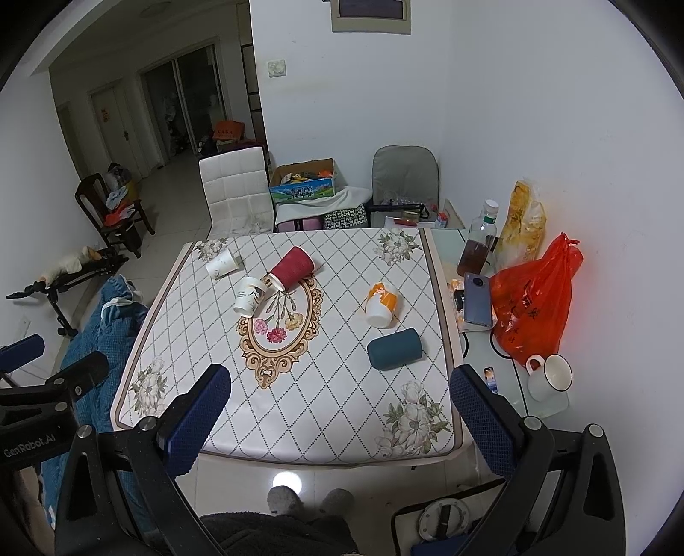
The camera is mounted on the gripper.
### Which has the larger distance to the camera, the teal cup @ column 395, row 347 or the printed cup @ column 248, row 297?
It would be the printed cup.

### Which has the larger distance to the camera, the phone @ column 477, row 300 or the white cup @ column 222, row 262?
It would be the white cup.

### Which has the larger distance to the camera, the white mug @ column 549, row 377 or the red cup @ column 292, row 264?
It would be the red cup.

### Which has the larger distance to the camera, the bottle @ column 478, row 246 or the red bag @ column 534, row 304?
It would be the bottle.

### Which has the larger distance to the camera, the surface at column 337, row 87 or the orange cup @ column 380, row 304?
It would be the surface at column 337, row 87.

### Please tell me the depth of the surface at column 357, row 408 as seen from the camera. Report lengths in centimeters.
54.0 centimeters, roughly.

